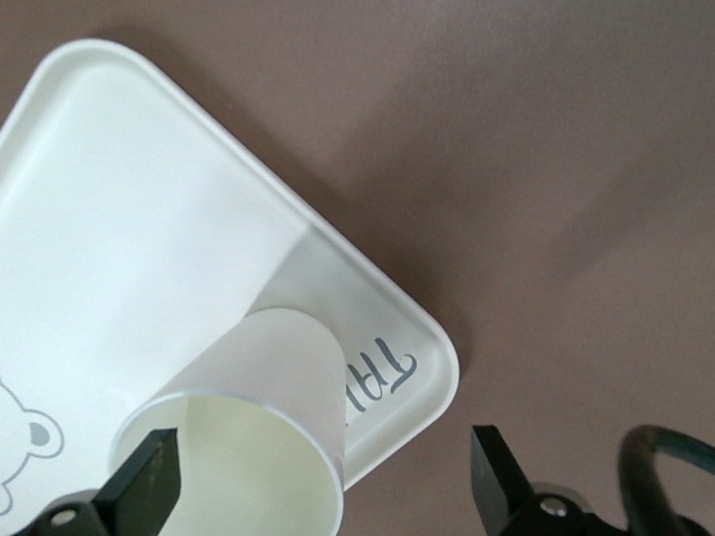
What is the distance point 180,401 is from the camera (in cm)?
18.6

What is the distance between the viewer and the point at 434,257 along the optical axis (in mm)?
212

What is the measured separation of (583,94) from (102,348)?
0.246m

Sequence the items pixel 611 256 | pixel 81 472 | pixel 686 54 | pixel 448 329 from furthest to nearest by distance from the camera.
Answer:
1. pixel 81 472
2. pixel 448 329
3. pixel 611 256
4. pixel 686 54

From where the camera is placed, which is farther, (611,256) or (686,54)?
(611,256)

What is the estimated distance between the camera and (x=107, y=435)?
0.268 metres

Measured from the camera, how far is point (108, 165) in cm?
21.4

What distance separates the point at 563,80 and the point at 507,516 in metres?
0.150

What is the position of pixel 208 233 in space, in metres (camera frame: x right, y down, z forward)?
(-0.065, -0.015, 0.218)

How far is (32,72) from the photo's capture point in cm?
20.8

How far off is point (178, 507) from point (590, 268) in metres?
0.180

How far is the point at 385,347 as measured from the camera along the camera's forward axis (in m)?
0.224

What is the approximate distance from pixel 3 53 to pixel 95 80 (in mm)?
45

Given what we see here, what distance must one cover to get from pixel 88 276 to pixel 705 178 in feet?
0.881

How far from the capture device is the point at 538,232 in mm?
203

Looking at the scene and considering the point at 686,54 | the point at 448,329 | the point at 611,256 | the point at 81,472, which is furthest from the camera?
the point at 81,472

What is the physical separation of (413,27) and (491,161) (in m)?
0.059

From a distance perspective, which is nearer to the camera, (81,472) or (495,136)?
(495,136)

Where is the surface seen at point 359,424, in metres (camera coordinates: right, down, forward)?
(0.001, 0.075, 0.239)

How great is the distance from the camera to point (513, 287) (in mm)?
212

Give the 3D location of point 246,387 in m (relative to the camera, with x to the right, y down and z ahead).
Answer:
(-0.032, 0.035, 0.145)

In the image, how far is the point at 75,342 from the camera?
0.250 metres

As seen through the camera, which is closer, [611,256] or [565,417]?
[611,256]
